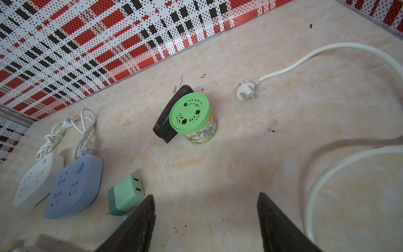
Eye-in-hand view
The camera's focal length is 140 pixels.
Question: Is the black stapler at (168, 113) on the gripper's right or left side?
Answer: left

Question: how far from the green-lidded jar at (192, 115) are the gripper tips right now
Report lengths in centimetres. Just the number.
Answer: 13.2

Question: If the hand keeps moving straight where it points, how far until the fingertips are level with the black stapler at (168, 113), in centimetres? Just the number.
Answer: 16.5

